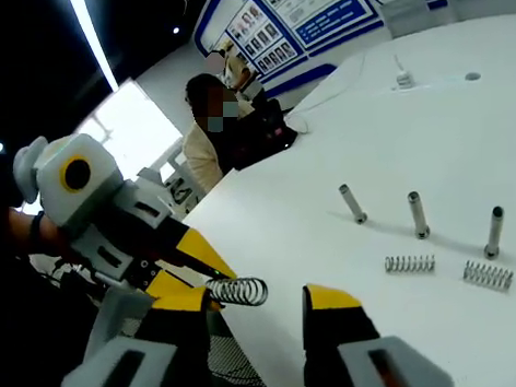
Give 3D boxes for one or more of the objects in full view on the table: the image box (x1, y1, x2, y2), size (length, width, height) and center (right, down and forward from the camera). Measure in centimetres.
1. metal pin: [408, 191, 430, 239]; [1.6, 0.9, 5.7]; [15.3, 2.6, 17.9] cm

